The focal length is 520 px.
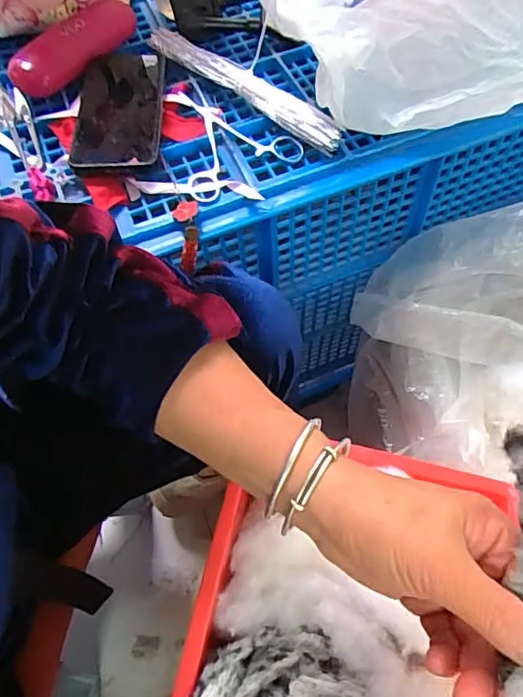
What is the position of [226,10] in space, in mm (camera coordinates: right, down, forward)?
(-39, -373, 572)

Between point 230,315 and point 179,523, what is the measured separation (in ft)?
1.858

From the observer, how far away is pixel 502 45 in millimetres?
434

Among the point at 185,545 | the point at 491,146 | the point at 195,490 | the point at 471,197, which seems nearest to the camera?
the point at 491,146

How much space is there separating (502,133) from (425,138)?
0.269 feet

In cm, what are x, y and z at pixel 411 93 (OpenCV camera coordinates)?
(13.7, -23.2, 47.2)

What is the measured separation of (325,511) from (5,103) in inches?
19.23

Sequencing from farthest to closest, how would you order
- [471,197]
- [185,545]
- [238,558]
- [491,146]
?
[185,545] > [471,197] > [491,146] > [238,558]

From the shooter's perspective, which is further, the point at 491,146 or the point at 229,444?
the point at 491,146

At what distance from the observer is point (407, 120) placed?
0.461 metres

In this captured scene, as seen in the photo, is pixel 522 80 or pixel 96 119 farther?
pixel 96 119

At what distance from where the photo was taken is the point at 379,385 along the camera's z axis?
1.949 ft

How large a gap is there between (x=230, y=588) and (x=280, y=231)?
32.0 centimetres

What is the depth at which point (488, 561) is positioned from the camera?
0.834 feet

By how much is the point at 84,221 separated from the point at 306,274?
0.961ft

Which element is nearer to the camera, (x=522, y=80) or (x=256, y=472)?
(x=256, y=472)

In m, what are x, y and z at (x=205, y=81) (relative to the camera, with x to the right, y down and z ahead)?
(-0.057, -0.268, 0.520)

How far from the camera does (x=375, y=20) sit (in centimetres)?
45.1

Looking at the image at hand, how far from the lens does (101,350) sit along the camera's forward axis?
0.335 m

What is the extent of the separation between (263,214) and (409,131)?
156 mm

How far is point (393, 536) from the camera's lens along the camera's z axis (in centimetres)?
24.8

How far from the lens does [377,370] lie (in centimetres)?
60.6

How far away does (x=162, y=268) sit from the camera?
36.7 cm
